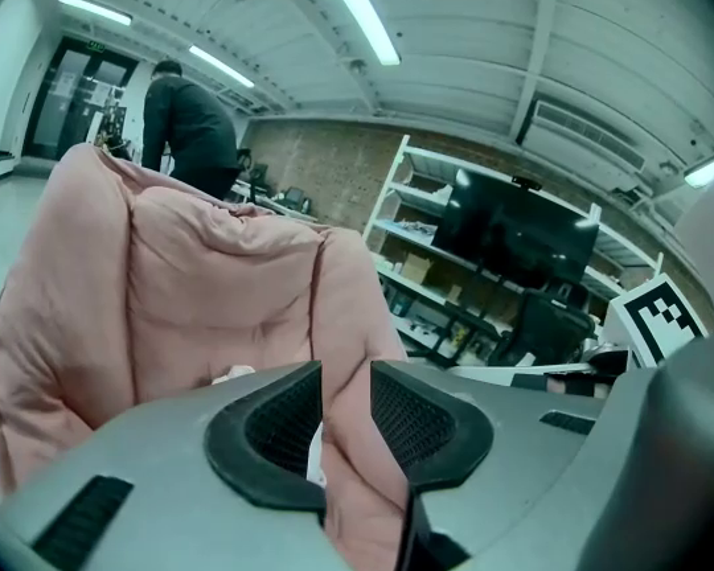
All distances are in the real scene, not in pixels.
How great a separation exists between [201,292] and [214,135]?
2.812ft

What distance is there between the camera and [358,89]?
198.1cm

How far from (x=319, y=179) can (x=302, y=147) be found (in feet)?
2.868

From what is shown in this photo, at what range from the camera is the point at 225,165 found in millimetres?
739

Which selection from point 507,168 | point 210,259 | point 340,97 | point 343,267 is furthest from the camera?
point 340,97

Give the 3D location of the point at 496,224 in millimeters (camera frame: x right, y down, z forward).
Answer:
(1130, -470, 1410)

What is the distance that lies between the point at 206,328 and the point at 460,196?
72.38 inches

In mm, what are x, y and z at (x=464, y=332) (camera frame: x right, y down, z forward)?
(1077, 482, 1902)

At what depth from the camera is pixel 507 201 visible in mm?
1349

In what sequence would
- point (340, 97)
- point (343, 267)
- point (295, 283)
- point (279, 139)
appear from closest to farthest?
point (295, 283) → point (343, 267) → point (340, 97) → point (279, 139)

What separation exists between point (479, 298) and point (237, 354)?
2.182 m

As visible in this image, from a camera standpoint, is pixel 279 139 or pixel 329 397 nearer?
pixel 329 397

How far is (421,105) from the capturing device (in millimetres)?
2114

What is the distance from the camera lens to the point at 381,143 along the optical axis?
2.474 metres

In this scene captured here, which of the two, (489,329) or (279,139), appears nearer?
(489,329)

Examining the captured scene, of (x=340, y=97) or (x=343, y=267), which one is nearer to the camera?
(x=343, y=267)

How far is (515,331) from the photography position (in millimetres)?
1203

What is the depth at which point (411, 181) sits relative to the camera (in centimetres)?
235.4

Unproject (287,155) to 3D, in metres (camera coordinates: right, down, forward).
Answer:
(-1.288, -2.444, 3.187)

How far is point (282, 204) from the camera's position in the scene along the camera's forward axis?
2764 millimetres

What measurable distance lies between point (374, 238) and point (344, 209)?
64.6cm

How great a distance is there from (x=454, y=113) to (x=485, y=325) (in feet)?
8.651

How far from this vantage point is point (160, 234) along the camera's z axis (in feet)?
0.661
